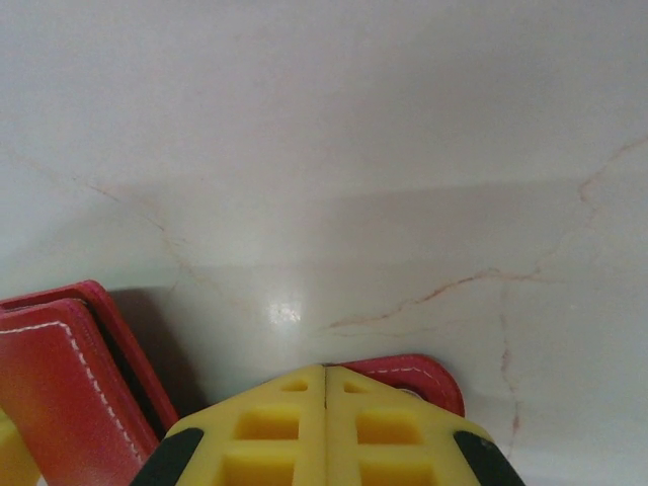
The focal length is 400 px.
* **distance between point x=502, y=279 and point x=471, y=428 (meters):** 0.027
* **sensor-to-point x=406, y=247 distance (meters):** 0.078
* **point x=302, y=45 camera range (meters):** 0.071
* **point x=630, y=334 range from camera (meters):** 0.072
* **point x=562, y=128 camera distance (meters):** 0.064
